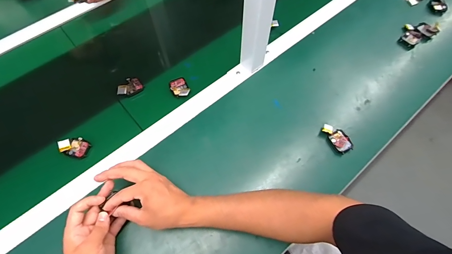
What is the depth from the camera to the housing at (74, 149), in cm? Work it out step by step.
Edges: (58, 149), (91, 146)
Actual size across the view: about 6.4 cm
Size in pixels = sqrt((91 - 58)^2 + (149 - 146)^2) = 33 px
Focal length: about 260 px
Depth = focal length * actual size / size in pixels = 260 * 6.4 / 33 = 50.4 cm
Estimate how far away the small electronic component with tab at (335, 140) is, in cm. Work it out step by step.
Edges: (325, 123), (348, 151)
Actual size across the view: about 7.1 cm
Size in pixels = sqrt((348 - 325)^2 + (151 - 123)^2) = 36 px
Depth = focal length * actual size / size in pixels = 260 * 7.1 / 36 = 51.3 cm
